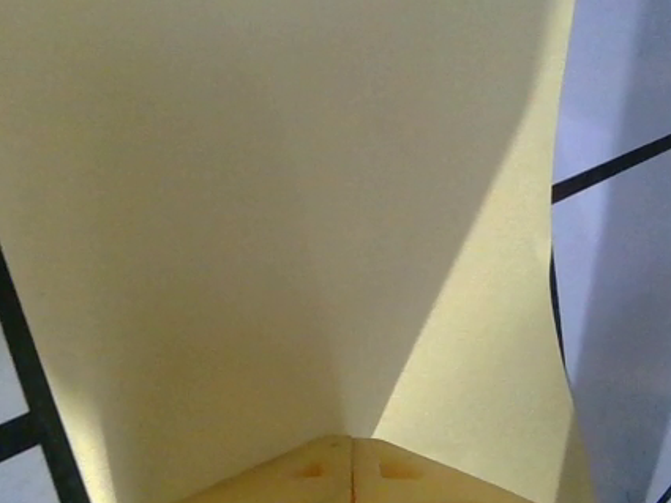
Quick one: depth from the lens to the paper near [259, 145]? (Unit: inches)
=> Roughly 3.3 inches from the viewpoint.
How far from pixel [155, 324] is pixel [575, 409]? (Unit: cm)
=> About 10.6 centimetres, straight-line.
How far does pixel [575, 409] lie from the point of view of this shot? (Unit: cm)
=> Its depth is about 14.3 centimetres.
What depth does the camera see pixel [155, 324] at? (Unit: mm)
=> Close to 75 millimetres.
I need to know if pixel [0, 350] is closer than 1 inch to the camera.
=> no
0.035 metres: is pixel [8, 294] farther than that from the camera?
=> yes
